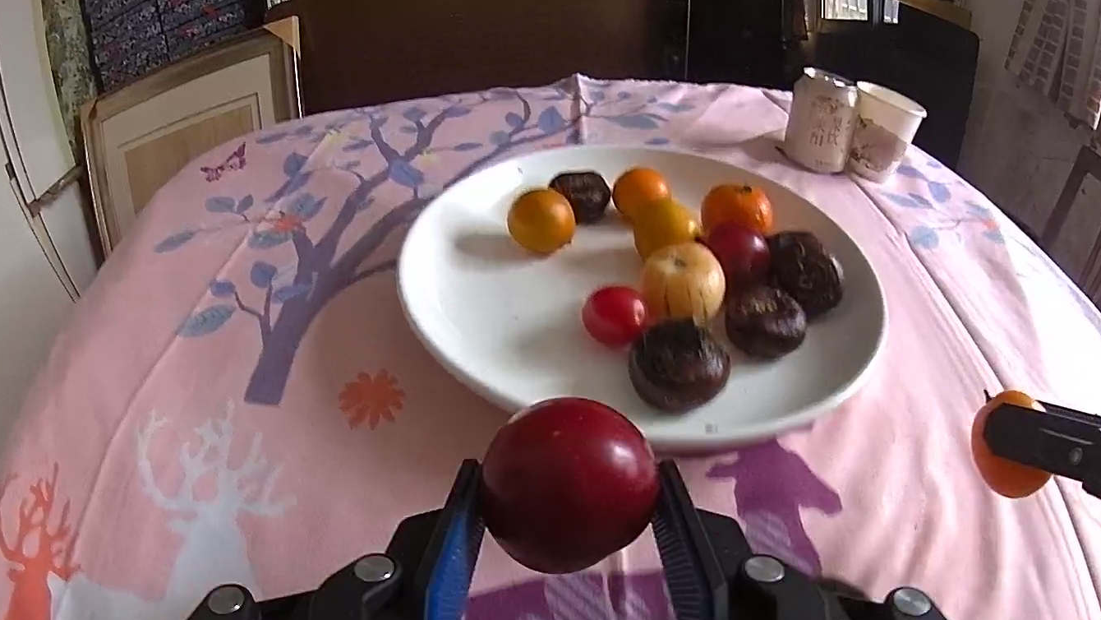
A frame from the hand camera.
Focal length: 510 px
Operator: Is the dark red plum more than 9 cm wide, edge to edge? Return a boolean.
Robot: False
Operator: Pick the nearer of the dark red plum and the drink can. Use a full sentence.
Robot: Of the dark red plum and the drink can, the one in front from the camera's view is the dark red plum.
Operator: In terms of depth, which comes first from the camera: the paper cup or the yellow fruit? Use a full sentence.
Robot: Looking at the paper cup and the yellow fruit, the camera sits closer to the yellow fruit.
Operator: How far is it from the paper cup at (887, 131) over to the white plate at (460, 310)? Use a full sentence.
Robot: Between the paper cup and the white plate, the distance is 41.0 cm.
